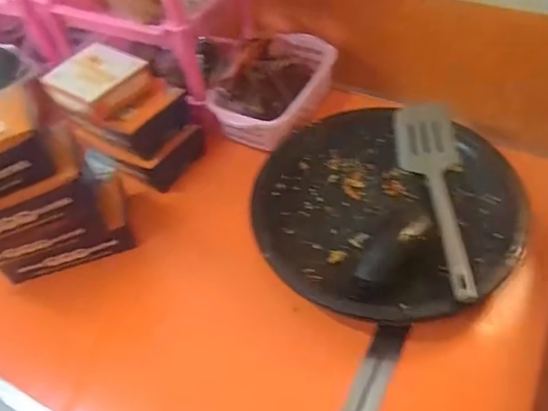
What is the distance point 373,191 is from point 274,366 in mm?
280

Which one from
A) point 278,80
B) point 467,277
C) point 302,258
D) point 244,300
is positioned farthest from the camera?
point 278,80

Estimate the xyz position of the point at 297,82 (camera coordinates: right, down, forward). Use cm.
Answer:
(3.9, -20.3, 79.5)

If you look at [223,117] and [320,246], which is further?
[223,117]

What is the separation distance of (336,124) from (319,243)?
8.18 inches

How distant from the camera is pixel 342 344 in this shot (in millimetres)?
654

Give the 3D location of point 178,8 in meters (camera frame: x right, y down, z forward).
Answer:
(-0.132, -0.271, 0.665)

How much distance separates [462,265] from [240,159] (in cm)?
36.2

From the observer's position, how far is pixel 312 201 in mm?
675

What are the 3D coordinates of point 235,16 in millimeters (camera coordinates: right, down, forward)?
(-66, -325, 833)

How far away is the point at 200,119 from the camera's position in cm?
75.4

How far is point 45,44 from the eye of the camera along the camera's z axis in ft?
2.804

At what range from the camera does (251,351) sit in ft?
2.244

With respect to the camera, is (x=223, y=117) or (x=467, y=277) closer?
(x=467, y=277)

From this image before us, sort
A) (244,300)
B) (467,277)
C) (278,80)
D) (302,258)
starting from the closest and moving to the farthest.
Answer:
(467,277) < (302,258) < (244,300) < (278,80)

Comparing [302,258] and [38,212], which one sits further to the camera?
[302,258]

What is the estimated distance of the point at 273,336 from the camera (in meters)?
0.686

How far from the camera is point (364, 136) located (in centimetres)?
73.5

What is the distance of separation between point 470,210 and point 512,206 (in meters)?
0.048

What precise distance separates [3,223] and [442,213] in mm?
512

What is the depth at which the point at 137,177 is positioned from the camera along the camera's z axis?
2.432 ft

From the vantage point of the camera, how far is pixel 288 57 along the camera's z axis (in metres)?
0.848

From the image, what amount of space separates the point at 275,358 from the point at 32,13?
680 mm
